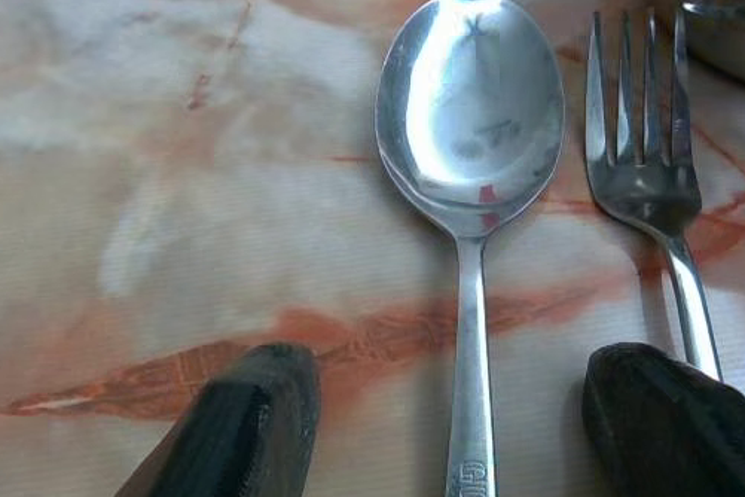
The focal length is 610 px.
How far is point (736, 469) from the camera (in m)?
0.063
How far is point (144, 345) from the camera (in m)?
0.117
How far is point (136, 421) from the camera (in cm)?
10.9
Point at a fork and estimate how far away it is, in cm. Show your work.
Pixel: (658, 189)
Edge pixels: (597, 202), (699, 192)
Apparent size = √((699 − 597)² + (202 − 192)²) = 102 px
Actual size ≈ 2.3 cm
Depth = focal length × actual size / apparent size = 610 × 2.3 / 102 = 13.8 cm
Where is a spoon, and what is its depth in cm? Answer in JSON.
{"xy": [467, 189], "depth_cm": 12.4}
